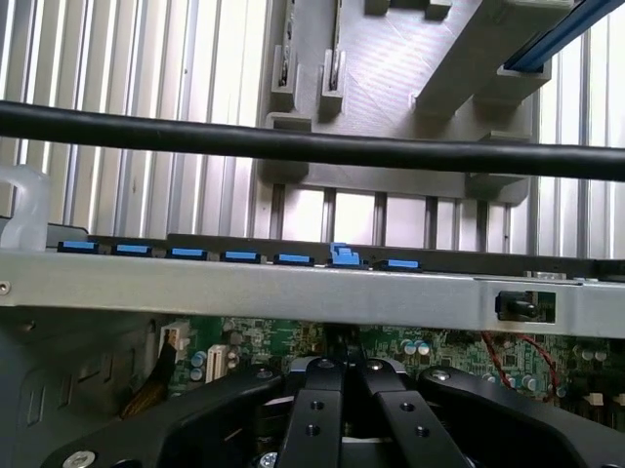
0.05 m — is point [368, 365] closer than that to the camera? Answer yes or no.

no

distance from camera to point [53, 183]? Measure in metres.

0.293

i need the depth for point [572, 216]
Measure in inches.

11.8

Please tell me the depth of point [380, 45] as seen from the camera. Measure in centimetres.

30.0

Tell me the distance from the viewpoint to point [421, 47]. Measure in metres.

0.301

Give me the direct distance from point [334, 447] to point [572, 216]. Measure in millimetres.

310

